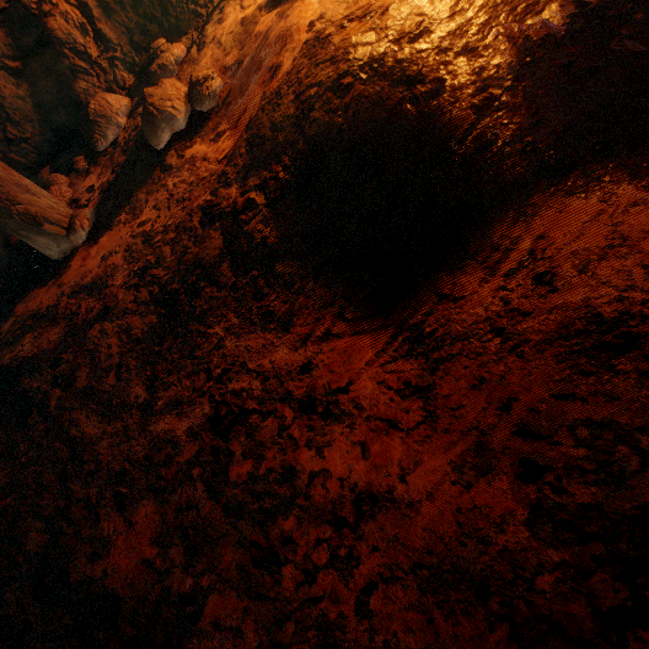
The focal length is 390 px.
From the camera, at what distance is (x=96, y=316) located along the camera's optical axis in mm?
2103

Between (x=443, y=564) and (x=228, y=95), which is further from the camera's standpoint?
(x=228, y=95)

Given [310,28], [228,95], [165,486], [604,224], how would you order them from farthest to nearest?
[228,95]
[310,28]
[165,486]
[604,224]

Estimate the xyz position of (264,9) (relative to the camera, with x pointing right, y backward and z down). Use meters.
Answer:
(-0.36, -2.40, -1.85)

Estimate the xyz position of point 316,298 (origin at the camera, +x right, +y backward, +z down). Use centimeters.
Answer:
(-3, -151, -10)

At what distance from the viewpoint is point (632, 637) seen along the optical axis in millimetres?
758

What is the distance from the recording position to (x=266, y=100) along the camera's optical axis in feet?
6.57

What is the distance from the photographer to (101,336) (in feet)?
6.50

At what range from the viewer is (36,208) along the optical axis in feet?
7.74

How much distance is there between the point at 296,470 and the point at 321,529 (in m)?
0.19

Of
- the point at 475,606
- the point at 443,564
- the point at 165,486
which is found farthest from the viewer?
the point at 165,486

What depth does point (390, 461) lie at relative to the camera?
1.13 m

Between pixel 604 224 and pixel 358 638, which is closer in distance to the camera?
pixel 358 638

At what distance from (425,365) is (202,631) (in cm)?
99

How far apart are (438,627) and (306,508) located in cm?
44

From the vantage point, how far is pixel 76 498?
1503 mm

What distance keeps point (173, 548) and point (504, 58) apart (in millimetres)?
1918

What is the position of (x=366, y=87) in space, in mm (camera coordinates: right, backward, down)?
(159, -1547, -898)

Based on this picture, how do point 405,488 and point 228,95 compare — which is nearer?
point 405,488

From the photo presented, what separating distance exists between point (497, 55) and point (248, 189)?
1.10 m

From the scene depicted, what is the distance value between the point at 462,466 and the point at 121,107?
10.5 ft

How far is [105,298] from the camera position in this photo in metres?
2.15

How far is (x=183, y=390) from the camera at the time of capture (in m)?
1.60
